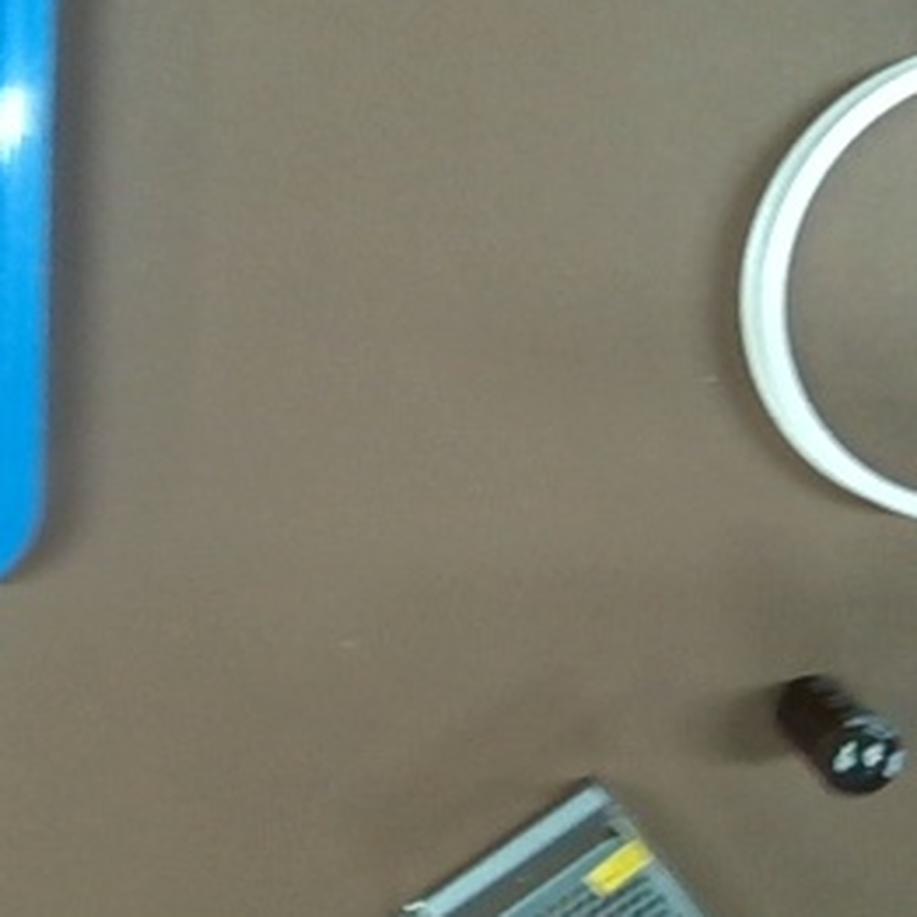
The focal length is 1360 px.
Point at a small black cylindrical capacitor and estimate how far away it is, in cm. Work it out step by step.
Position in the image: (855, 743)
Opposite edges: (790, 683), (886, 779)
Span in the image = √((886 - 790)² + (779 - 683)²) = 136 px
Real span ≈ 5.0 cm
Depth = focal length · real span / span in the image = 1360 · 5.0 / 136 = 50.0 cm
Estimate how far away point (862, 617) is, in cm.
50.6
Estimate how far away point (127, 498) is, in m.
0.490
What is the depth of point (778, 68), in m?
0.460
